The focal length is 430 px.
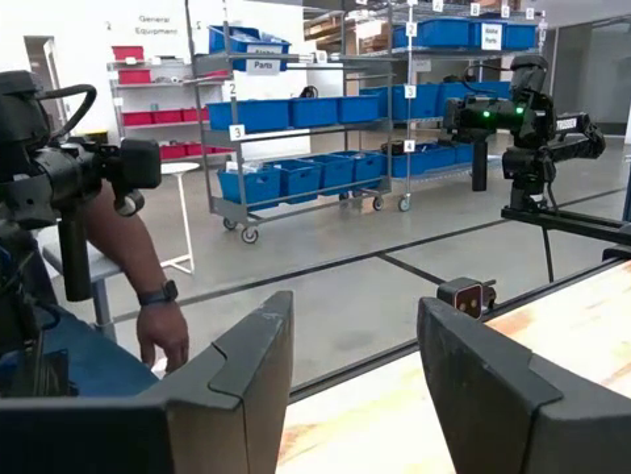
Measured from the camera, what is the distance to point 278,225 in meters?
3.335

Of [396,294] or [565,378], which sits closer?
[565,378]

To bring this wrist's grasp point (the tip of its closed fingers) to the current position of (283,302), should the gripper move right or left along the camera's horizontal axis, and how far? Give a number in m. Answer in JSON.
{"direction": "left", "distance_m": 0.019}

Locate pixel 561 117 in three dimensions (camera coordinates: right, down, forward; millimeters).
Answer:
(519, -251, 887)

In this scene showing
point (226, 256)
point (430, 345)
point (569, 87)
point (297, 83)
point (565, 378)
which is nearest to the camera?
point (565, 378)

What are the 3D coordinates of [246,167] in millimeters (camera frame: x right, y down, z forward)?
(-502, -503, 3107)

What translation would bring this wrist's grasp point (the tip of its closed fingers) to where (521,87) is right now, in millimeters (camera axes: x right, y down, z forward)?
(378, -302, 689)

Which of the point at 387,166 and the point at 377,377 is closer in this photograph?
the point at 377,377

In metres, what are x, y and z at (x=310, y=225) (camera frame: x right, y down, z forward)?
(-0.035, -0.086, 3.286)

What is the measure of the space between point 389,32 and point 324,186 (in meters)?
1.351

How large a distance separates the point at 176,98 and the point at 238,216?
1.590m

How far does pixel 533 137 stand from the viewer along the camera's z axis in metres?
0.821

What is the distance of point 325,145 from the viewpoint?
3659 millimetres

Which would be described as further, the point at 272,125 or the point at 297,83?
the point at 297,83

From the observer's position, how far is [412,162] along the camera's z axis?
3.387 m

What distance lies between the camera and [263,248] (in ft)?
9.453

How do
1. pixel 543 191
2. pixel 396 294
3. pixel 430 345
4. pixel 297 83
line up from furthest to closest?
pixel 297 83, pixel 396 294, pixel 543 191, pixel 430 345

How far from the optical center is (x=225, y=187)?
3.005 m

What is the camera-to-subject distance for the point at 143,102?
3.804 m

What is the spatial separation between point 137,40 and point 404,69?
2.282 meters

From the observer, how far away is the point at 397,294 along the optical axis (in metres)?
2.165

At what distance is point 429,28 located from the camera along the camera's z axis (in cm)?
335.0

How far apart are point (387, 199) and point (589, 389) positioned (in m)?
3.691

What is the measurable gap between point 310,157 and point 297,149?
1.166ft

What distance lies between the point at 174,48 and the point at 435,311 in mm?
4190

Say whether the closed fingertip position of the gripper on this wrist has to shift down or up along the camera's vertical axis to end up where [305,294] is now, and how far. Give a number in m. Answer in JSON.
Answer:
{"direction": "down", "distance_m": 0.279}

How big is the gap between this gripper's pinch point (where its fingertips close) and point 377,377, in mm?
327
